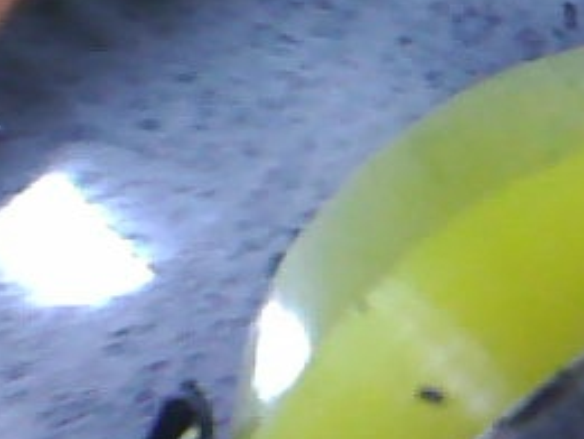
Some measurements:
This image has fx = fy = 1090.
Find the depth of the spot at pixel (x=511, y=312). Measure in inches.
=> 3.2
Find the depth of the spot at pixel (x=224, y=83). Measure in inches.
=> 7.2
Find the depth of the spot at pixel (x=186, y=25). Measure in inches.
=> 7.1
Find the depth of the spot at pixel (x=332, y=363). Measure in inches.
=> 3.2
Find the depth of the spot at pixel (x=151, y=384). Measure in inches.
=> 7.3
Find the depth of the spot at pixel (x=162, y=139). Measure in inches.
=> 7.2
